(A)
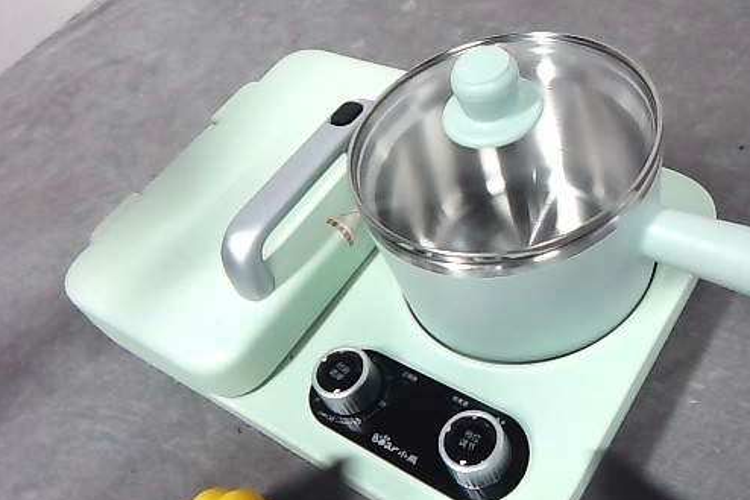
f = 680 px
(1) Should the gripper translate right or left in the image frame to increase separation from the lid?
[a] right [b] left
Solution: [b]
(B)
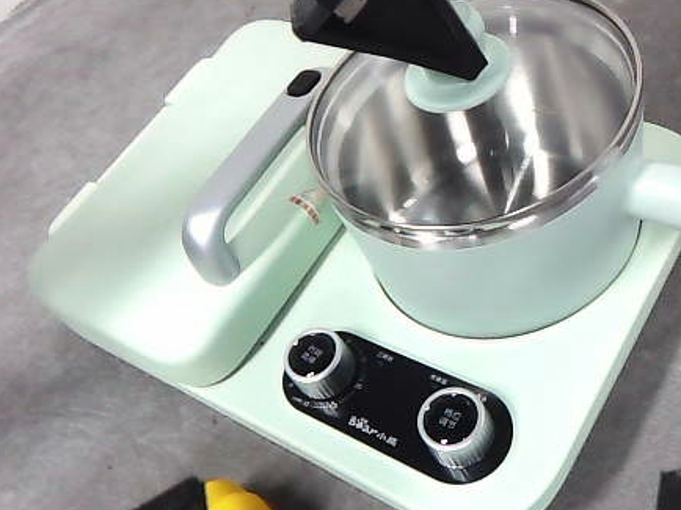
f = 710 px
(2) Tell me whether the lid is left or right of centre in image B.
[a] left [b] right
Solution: [b]
